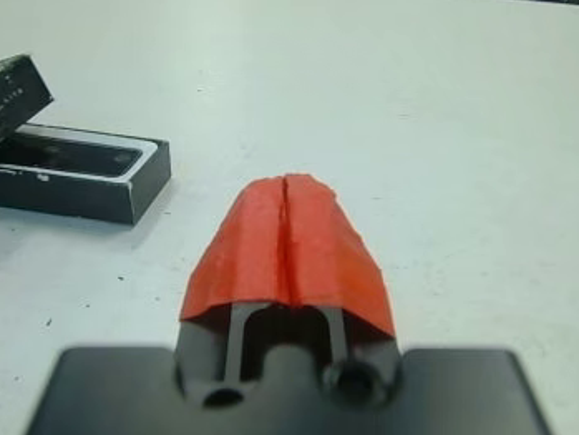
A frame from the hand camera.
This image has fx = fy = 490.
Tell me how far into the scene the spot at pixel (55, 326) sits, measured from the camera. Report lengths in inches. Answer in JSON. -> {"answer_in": 7.0}
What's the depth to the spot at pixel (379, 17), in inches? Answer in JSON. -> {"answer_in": 21.0}
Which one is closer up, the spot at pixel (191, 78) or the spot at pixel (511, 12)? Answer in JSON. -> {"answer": "spot at pixel (191, 78)"}
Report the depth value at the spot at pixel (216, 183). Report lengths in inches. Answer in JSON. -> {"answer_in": 10.2}
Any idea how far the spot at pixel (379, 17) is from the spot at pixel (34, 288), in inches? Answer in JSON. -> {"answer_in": 18.1}
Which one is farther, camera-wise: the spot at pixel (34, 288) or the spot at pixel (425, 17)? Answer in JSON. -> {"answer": "spot at pixel (425, 17)"}
